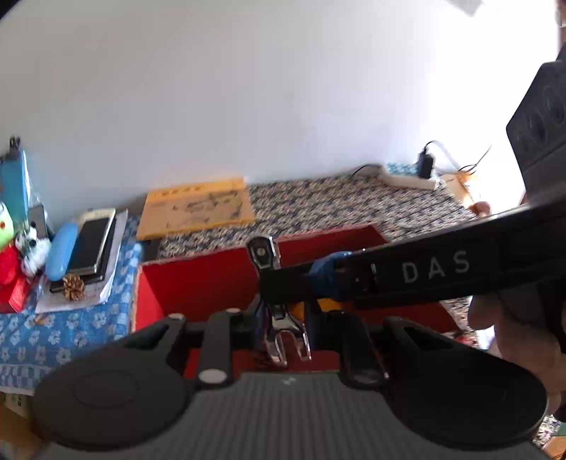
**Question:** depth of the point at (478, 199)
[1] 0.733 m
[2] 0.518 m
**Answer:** [1] 0.733 m

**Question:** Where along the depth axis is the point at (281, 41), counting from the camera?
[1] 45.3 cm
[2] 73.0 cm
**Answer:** [1] 45.3 cm

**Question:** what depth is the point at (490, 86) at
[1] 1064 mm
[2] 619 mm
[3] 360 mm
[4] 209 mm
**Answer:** [2] 619 mm

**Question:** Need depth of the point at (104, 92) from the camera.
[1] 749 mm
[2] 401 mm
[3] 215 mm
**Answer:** [2] 401 mm

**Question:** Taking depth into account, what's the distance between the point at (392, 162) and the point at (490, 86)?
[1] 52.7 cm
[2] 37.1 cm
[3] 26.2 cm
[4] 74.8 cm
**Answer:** [1] 52.7 cm

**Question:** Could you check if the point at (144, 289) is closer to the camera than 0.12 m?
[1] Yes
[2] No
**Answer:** [2] No

